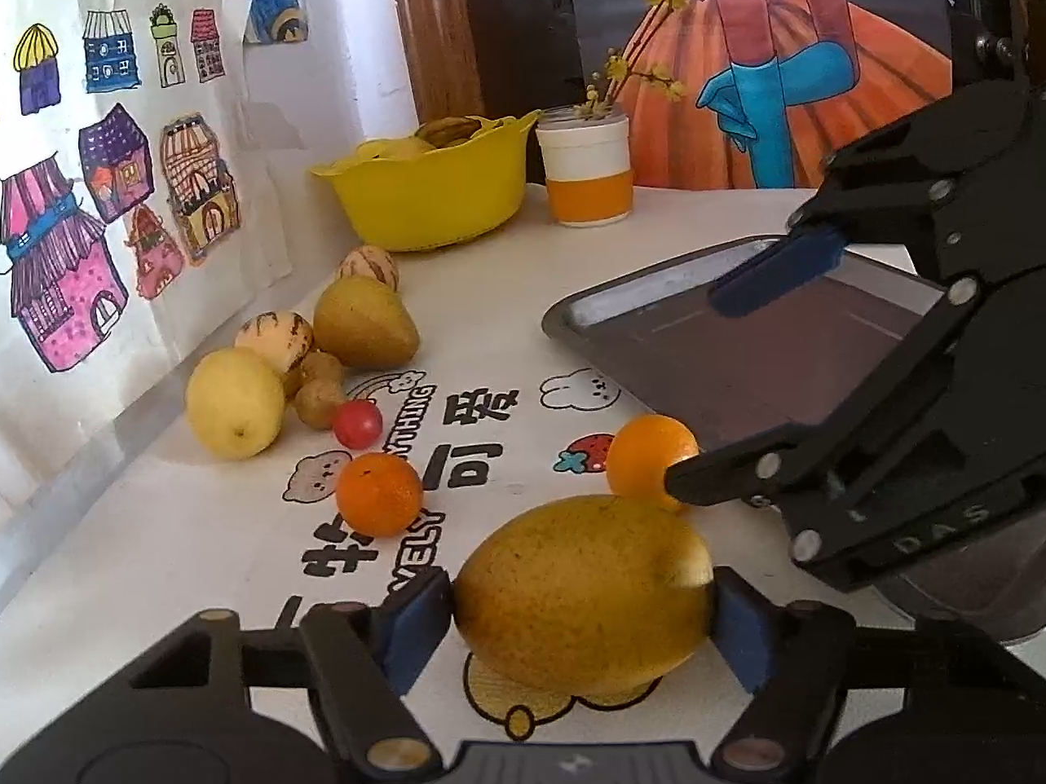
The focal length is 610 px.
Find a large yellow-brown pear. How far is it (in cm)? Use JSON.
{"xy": [584, 592], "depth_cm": 12.8}
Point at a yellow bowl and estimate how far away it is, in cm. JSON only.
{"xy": [430, 181], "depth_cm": 44.7}
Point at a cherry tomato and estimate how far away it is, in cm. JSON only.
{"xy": [358, 425], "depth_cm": 26.7}
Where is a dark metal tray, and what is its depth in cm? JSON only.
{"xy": [629, 299], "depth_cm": 35.9}
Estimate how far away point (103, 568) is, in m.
0.206
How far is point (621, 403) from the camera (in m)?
0.279
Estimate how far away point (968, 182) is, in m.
0.122
